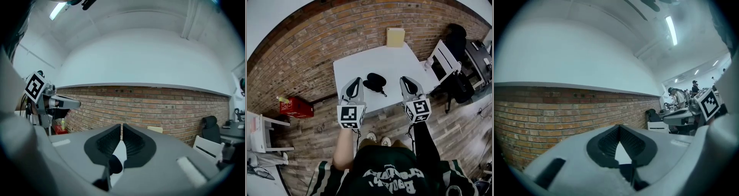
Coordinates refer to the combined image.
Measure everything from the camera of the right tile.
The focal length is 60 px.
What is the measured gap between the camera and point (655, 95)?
1.80m

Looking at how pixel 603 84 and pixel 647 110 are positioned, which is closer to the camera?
pixel 603 84

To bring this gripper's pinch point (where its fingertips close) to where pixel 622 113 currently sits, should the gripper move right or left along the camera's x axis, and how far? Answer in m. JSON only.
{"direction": "right", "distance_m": 0.051}

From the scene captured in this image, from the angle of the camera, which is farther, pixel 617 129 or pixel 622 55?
pixel 622 55

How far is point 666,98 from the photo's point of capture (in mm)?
3023

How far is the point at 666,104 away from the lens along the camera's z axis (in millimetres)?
2268

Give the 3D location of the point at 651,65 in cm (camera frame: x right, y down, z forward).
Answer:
(179.2, -170.6, 266.1)

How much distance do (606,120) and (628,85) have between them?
598mm

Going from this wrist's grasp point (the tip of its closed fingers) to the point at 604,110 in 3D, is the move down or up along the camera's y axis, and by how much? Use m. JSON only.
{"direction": "down", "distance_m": 0.107}

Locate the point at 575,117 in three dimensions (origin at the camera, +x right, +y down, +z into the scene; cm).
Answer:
(-40.6, 19.1, 45.6)

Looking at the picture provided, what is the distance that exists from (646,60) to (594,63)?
2.67 meters

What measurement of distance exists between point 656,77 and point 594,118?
3401 mm

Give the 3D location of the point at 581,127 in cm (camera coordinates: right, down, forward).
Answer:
(-35.0, 29.4, 46.3)

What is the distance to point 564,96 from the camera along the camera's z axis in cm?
43.6

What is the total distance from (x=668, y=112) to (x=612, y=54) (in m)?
2.26

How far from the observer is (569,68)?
0.40m

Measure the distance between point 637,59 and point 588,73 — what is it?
5.982 ft

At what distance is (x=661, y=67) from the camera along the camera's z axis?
2467 mm

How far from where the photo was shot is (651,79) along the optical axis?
2.12 m

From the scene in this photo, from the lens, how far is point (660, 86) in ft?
8.44

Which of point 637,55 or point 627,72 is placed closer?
point 627,72

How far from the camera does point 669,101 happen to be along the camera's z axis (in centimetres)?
310.4

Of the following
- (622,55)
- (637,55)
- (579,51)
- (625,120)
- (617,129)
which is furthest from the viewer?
(637,55)

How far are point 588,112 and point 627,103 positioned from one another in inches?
24.62

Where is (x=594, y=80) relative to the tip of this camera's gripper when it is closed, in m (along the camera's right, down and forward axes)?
(-0.245, -0.217, 0.428)

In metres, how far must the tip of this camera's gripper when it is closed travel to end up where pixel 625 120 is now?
0.78

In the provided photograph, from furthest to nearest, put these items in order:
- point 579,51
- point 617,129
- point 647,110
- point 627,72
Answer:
point 647,110 > point 627,72 > point 579,51 > point 617,129
